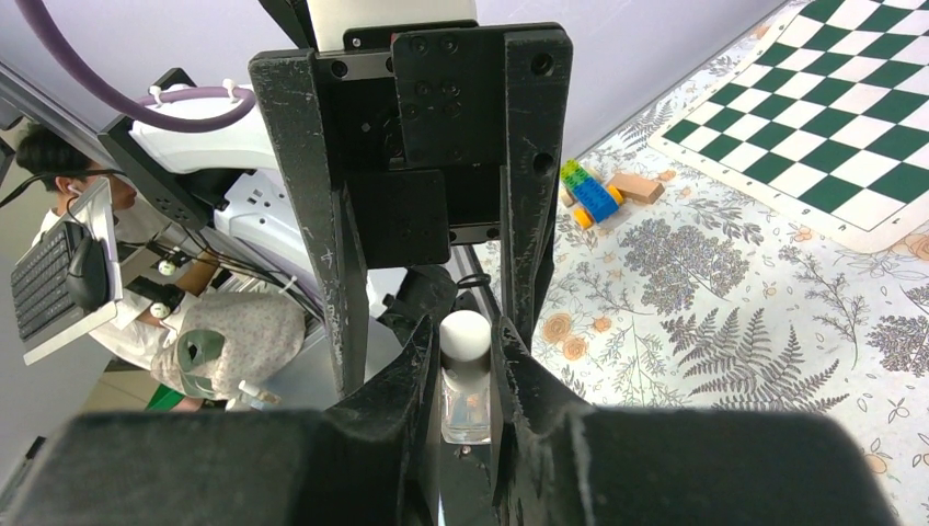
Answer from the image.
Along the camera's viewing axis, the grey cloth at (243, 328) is 830 mm out.
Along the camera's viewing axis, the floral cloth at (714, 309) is 443 mm out.
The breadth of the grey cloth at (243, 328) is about 178 mm.
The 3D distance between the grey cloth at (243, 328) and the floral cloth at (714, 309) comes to 740 mm.
